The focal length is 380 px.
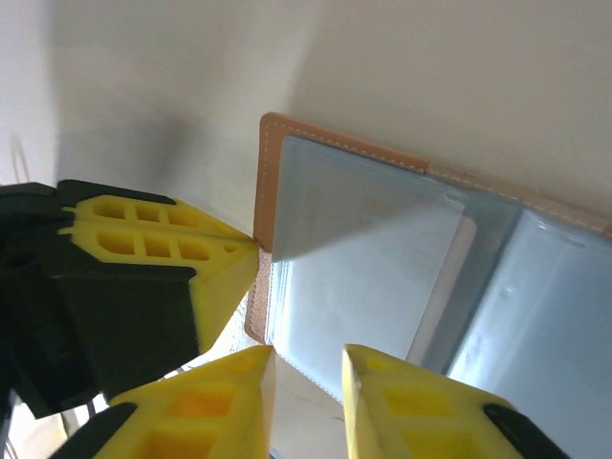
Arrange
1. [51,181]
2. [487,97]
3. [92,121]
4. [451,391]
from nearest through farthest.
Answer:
1. [451,391]
2. [487,97]
3. [92,121]
4. [51,181]

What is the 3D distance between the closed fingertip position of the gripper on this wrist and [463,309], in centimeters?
4.4

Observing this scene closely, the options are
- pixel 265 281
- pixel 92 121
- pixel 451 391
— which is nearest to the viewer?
pixel 451 391

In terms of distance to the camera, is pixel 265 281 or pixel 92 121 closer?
pixel 265 281

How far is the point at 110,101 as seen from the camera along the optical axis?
19.4 cm

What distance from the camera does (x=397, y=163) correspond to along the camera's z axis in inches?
4.20

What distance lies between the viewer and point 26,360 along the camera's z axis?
0.350 feet

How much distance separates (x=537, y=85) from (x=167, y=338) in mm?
122

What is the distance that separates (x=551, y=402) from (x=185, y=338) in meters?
0.11

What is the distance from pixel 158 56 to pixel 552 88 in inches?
5.77

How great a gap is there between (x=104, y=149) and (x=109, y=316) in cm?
14.3

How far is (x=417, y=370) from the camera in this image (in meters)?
0.08

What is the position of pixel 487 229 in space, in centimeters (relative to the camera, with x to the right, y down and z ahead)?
(4.4, 0.0, 9.1)

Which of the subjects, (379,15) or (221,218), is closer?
(379,15)

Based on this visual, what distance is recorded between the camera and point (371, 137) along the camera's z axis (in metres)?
0.11

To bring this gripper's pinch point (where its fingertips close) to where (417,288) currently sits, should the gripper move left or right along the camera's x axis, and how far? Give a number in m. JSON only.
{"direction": "right", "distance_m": 0.031}

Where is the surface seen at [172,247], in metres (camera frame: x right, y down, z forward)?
(-0.043, 0.006, 0.124)

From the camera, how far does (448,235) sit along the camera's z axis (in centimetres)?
9.7

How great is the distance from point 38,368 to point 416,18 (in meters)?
0.14

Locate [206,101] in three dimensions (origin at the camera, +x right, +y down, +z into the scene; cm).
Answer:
(-3.9, -5.1, 15.1)

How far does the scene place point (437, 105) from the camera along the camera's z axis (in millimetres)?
98

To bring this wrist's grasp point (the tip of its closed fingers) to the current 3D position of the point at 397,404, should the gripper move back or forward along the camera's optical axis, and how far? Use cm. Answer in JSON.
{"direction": "back", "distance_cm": 2.3}

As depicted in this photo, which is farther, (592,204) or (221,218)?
(221,218)

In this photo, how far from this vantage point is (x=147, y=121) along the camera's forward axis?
0.18 meters

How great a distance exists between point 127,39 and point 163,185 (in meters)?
0.07

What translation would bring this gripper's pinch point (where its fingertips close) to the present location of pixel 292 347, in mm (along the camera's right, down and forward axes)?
(-7, 17, 67)

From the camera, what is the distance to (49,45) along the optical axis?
0.21m
